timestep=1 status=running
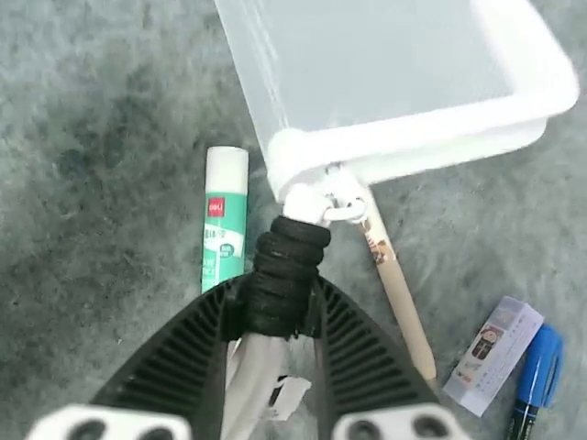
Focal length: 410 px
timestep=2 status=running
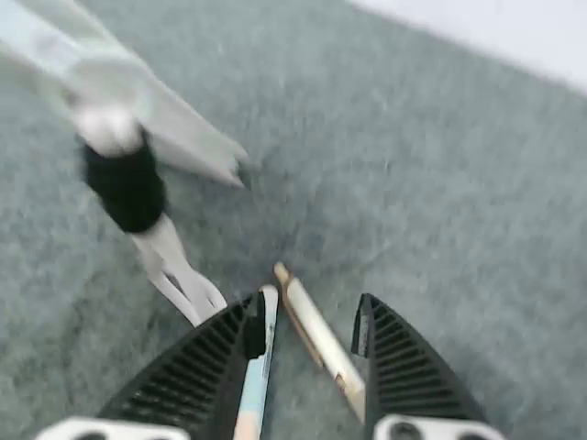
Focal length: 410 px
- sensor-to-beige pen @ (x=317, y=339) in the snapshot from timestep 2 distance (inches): 8
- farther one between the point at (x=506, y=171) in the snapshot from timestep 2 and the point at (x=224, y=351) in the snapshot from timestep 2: point at (x=506, y=171) in the snapshot from timestep 2
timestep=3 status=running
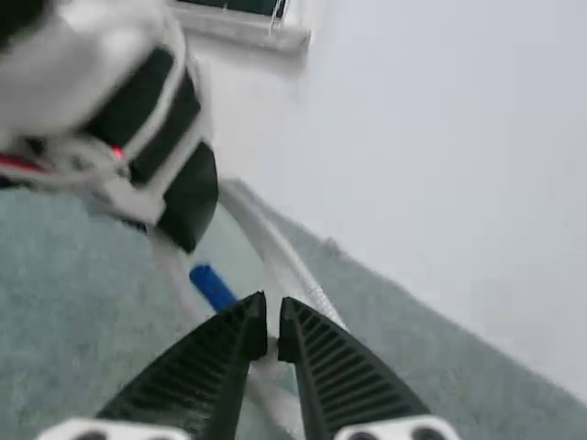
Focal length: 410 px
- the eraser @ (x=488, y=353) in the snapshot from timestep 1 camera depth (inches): 9
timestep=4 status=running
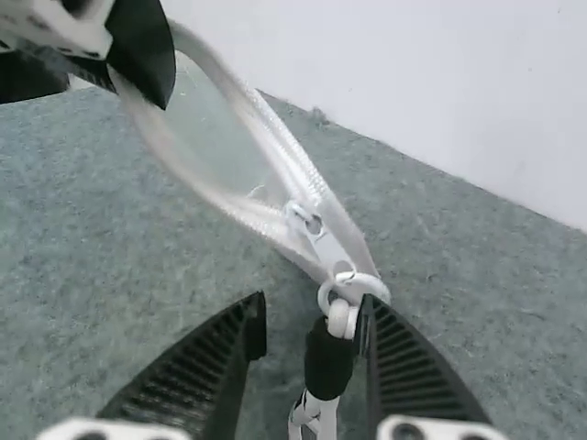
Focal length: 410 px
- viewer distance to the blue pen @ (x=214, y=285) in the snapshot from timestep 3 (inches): 6
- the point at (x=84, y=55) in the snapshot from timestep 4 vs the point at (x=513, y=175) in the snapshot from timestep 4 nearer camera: point at (x=84, y=55) in the snapshot from timestep 4
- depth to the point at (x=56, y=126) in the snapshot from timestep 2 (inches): 12
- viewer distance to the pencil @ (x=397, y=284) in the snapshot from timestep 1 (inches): 8
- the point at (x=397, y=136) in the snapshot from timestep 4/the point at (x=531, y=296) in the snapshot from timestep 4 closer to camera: point at (x=531, y=296) in the snapshot from timestep 4
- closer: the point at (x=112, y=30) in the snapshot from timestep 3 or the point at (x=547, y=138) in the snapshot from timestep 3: point at (x=112, y=30) in the snapshot from timestep 3
